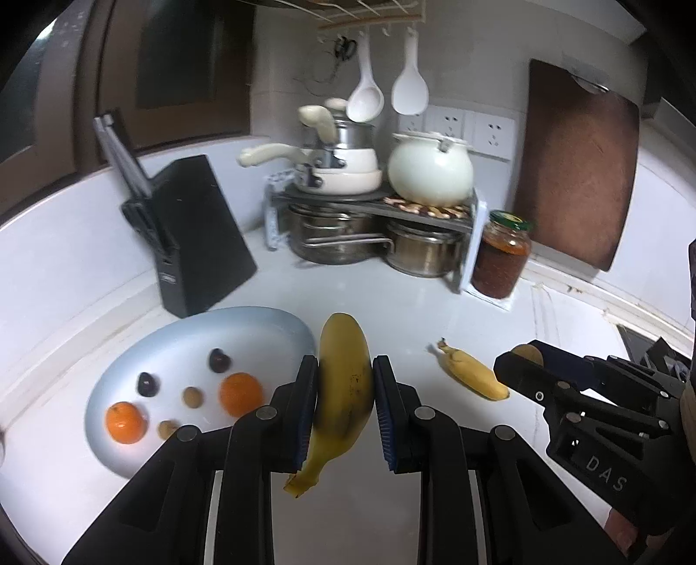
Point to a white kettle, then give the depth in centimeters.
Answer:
(429, 170), 38.5 centimeters

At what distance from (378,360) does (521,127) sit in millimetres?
551

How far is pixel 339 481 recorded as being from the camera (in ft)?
0.63

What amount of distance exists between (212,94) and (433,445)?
63.5 centimetres

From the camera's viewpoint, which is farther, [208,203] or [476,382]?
[208,203]

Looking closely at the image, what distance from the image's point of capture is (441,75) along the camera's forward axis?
0.39 meters

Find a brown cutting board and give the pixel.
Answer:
(579, 165)

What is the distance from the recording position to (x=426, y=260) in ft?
1.52

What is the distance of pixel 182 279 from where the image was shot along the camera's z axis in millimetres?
322

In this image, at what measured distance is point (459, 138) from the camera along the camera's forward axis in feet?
1.47

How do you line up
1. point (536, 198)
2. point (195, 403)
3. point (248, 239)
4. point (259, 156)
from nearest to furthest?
point (195, 403) < point (259, 156) < point (536, 198) < point (248, 239)

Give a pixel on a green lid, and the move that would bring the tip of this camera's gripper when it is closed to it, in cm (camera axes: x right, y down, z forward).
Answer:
(510, 220), offset (27.1, -15.7, 23.6)

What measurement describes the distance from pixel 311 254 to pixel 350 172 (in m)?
0.17

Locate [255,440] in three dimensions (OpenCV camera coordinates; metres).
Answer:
(-0.025, 0.041, 0.064)

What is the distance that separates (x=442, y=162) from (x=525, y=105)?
0.26 metres

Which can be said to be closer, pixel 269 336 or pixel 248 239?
pixel 269 336

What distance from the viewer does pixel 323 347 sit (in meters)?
0.12

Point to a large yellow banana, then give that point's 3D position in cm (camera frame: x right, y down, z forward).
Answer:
(344,383), at (0.0, 3.5, 10.2)

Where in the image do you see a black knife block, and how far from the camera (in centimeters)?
(196,235), 32.1 centimeters

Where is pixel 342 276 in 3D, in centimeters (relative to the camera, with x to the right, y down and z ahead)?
(-0.5, -3.4, 48.4)

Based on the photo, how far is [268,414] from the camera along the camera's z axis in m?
0.08

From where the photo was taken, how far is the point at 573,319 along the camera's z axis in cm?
38.3

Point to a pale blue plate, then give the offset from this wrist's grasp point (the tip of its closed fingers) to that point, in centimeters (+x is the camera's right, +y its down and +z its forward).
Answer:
(261, 330), offset (-11.0, 1.3, 21.1)
